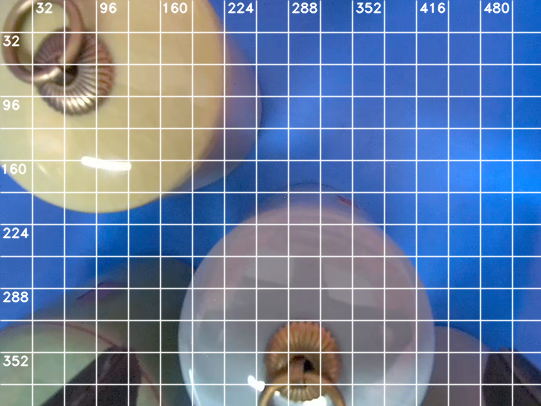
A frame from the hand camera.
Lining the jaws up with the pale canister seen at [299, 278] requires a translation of 0.2 inches to the left and 0.5 inches up.
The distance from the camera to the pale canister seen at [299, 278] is 4.2 inches.
